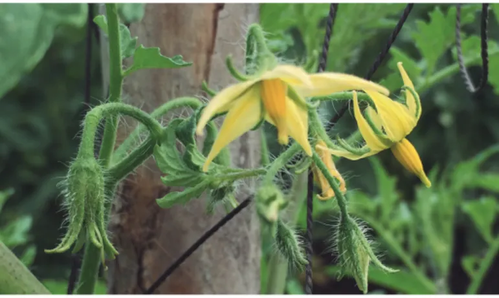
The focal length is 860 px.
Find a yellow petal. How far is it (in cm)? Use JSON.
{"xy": [337, 84], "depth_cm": 13.9}
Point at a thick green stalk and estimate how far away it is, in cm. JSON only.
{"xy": [107, 145], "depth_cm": 17.6}
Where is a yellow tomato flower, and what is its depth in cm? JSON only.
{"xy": [275, 103], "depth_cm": 14.2}
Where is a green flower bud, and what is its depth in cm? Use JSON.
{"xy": [85, 208], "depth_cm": 15.8}
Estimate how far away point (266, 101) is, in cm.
14.3
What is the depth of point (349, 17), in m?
0.246
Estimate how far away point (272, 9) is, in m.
0.228
